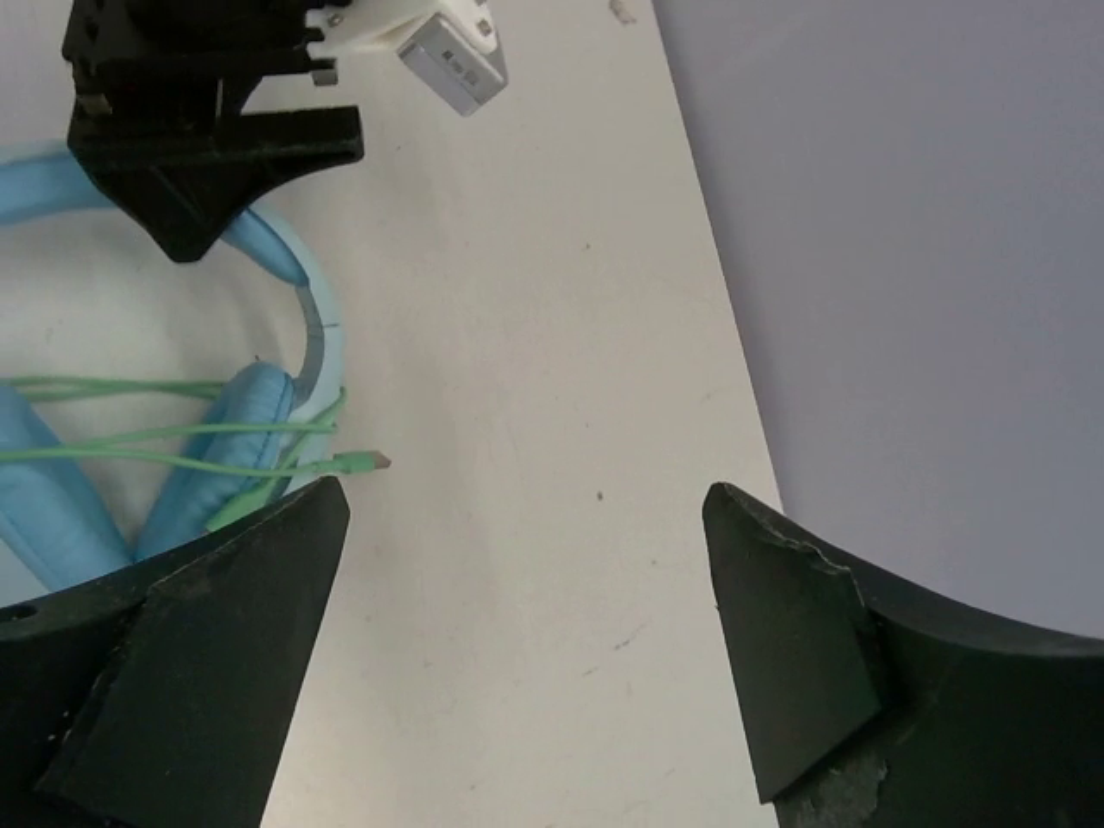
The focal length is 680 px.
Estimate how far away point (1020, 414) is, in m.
0.49
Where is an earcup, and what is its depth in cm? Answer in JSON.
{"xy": [259, 397], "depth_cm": 31.2}
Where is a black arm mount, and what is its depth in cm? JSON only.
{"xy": [166, 69], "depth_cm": 23.5}
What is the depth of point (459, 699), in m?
0.42
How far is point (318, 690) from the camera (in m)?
0.38
